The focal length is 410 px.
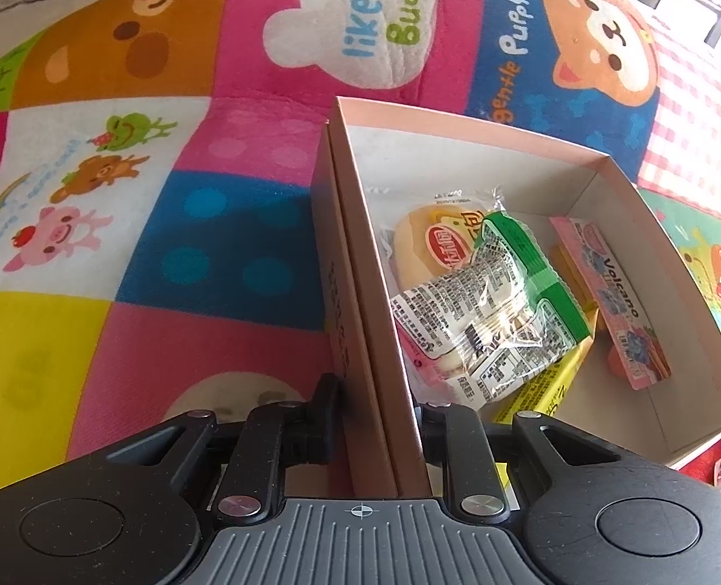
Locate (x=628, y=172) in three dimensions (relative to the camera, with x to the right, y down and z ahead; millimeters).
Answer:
(264, -117, 331)

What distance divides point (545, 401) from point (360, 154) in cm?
15.2

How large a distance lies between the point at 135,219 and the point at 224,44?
15.8 cm

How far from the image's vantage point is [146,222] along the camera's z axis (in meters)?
0.196

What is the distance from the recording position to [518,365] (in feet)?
0.521

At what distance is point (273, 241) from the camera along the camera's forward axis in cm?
20.4

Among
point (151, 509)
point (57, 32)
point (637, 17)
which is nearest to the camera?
point (151, 509)

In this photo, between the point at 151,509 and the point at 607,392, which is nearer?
the point at 151,509

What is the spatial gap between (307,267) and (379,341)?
93 millimetres

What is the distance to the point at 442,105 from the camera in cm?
29.5

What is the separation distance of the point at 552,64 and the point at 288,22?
0.711 ft

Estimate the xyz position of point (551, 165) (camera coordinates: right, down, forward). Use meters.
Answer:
(0.123, -0.081, 0.236)

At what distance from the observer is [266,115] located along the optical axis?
270mm

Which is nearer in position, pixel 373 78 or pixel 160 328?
pixel 160 328

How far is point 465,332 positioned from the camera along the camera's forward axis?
153 mm

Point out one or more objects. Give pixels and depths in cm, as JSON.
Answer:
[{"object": "bread bun packet", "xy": [431, 249], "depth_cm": 18.3}, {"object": "yellow packet", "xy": [546, 392], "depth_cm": 15.7}, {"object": "pink cardboard box", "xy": [469, 131], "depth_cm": 21.1}, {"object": "green-edged packet", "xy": [530, 276], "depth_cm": 16.4}]

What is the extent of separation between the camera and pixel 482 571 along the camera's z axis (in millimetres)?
46

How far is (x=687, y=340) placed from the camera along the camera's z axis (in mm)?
179
